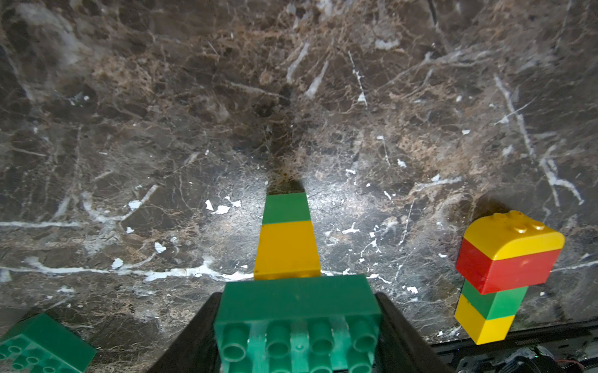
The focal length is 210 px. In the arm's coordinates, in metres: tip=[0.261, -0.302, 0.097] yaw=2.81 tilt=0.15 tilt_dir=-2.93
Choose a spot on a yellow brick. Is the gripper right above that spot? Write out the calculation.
Yellow brick: at (287, 258)
Going straight down, the gripper lands at: (296, 304)
Gap right in the picture ≈ -0.003 m
Gap up in the picture ≈ 0.011 m
Picture right, in the arm's axes = (cos(yaw), sin(yaw)) = (cos(2.81), sin(2.81)) = (-0.946, 0.326)
Picture up, in the arm's axes = (-sin(yaw), cos(yaw)) = (-0.326, -0.946)
Move = gap right × picture right + gap up × picture up = -0.003 × (-0.946, 0.326) + 0.011 × (-0.326, -0.946) = (-0.001, -0.011) m
New position = tip + move = (0.261, -0.302) + (-0.001, -0.011) = (0.260, -0.313) m
Distance to move = √((-0.001)² + (-0.011)²) = 0.011 m
Lined up (within 0.02 m)? 0.011 < 0.02, so yes
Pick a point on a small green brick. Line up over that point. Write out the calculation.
Small green brick: at (287, 207)
Going straight down, the gripper lands at: (296, 304)
Gap right in the picture ≈ 0.001 m
Gap up in the picture ≈ 0.014 m
Picture right, in the arm's axes = (cos(yaw), sin(yaw)) = (cos(2.81), sin(2.81)) = (-0.946, 0.326)
Picture up, in the arm's axes = (-sin(yaw), cos(yaw)) = (-0.326, -0.946)
Move = gap right × picture right + gap up × picture up = 0.001 × (-0.946, 0.326) + 0.014 × (-0.326, -0.946) = (-0.006, -0.013) m
New position = tip + move = (0.261, -0.302) + (-0.006, -0.013) = (0.255, -0.315) m
Distance to move = √((-0.006)² + (-0.013)²) = 0.014 m
Already lined up (within 0.02 m)? 0.014 < 0.02, so yes
